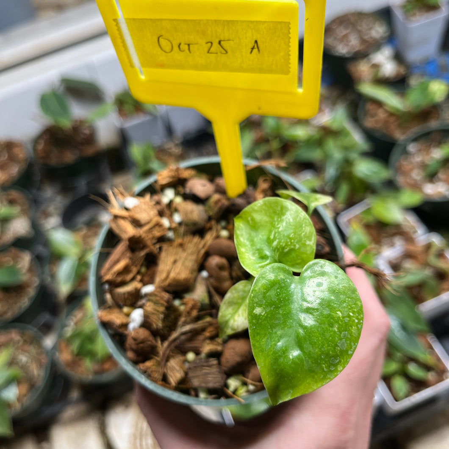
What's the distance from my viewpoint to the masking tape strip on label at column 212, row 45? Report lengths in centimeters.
Approximately 20.3 cm
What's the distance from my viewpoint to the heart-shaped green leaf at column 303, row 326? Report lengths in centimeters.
Approximately 19.3 cm
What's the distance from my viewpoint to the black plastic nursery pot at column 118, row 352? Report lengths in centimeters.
Approximately 24.1 cm
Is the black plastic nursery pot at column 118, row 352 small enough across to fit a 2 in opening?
No
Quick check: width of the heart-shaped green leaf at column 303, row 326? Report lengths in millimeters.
Approximately 48 mm
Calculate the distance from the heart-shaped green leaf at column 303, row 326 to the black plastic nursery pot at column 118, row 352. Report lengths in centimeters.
Approximately 8.7 cm
